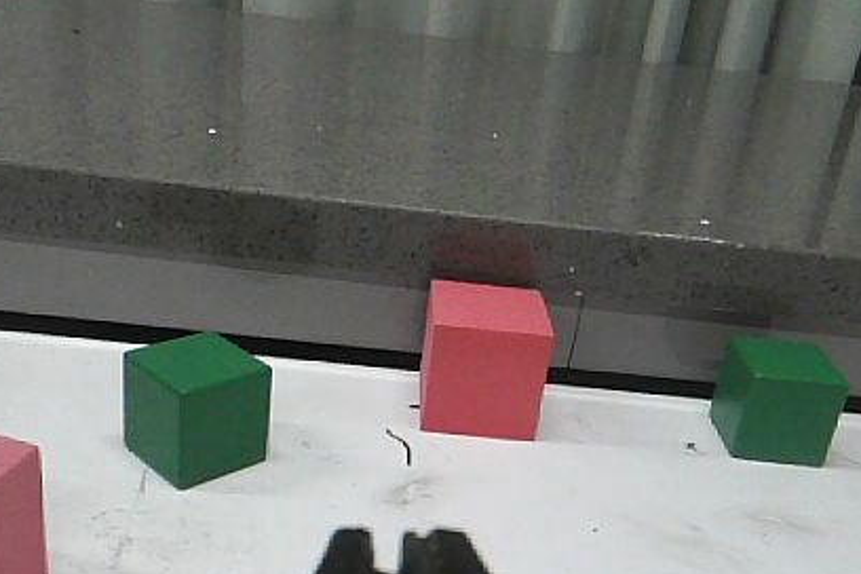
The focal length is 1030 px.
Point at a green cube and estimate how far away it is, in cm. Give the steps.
Position in the image: (779, 402)
Opposite edges: (714, 391), (842, 409)
Apparent size = √((842 − 714)² + (409 − 391)²) = 129 px
True size ≈ 6.5 cm
Distance from the camera = focal length × true size ÷ apparent size = 1030 × 6.5 ÷ 129 = 51.9 cm
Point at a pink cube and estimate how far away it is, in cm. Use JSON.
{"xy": [488, 357], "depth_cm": 50.8}
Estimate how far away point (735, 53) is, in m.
1.149
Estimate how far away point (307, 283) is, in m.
0.573
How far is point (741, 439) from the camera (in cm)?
53.5
